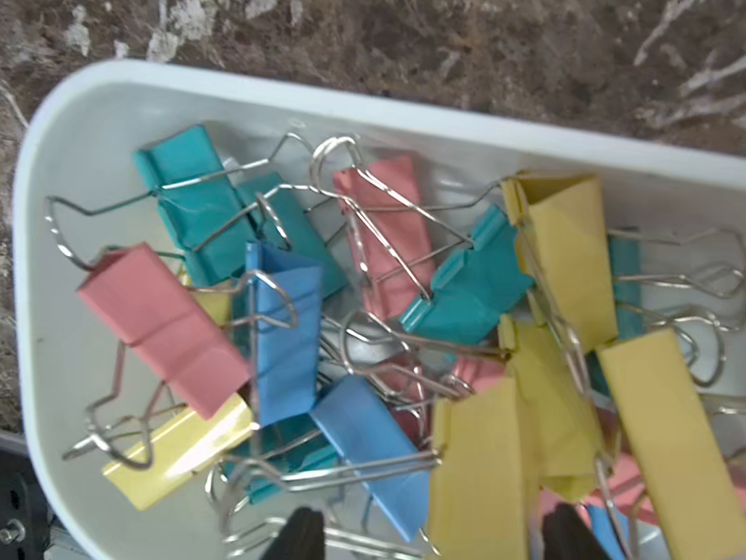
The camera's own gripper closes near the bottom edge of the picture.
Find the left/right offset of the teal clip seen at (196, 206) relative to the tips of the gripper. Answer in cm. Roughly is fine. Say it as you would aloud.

Left nine centimetres

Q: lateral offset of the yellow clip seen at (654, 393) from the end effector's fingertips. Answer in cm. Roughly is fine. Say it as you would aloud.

Right five centimetres

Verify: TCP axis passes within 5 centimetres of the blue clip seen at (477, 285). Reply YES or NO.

YES

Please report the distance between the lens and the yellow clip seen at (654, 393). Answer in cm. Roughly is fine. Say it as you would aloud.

Eleven centimetres

